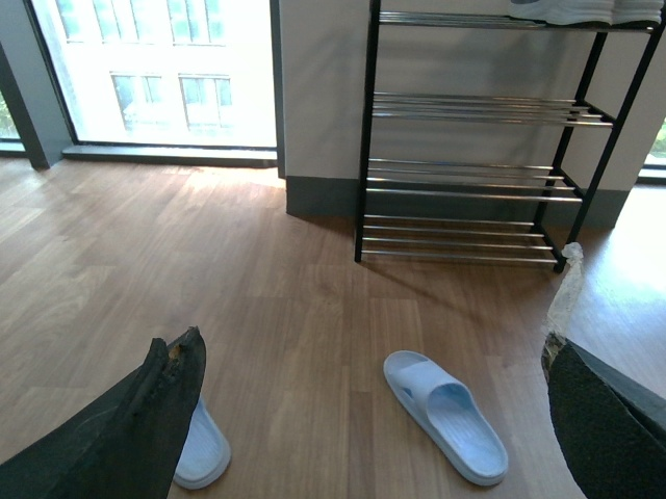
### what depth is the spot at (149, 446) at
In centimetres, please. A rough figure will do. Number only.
8

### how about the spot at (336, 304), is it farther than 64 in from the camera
no

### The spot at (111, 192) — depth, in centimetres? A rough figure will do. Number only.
140

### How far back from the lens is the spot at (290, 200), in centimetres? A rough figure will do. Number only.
127

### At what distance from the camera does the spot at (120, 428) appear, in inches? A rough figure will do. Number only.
3

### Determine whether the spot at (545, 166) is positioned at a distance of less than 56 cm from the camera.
no

